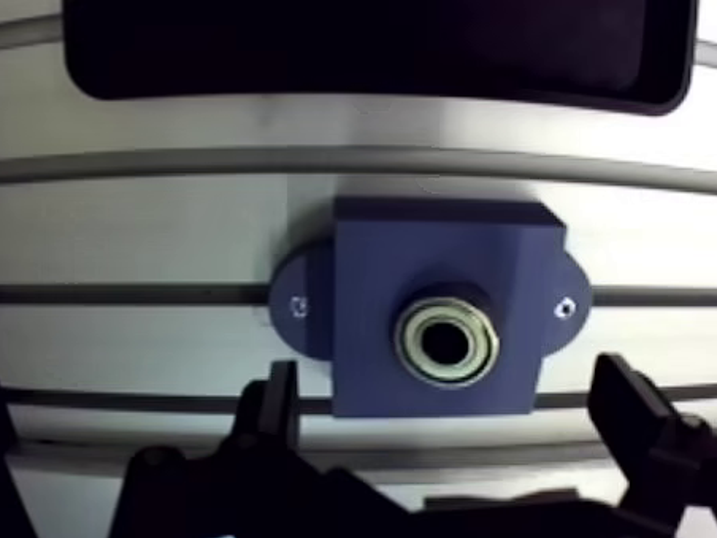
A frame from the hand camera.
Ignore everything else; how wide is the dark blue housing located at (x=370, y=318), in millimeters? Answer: 80 mm
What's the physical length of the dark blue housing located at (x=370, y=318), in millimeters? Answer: 119 mm
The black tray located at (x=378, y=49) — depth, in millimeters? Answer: 168 mm
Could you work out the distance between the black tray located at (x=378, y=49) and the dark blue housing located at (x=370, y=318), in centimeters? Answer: 8.5 cm
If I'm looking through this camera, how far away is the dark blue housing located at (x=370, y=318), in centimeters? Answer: 20.0 cm
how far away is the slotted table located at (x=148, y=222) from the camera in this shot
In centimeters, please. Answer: 20.7 cm
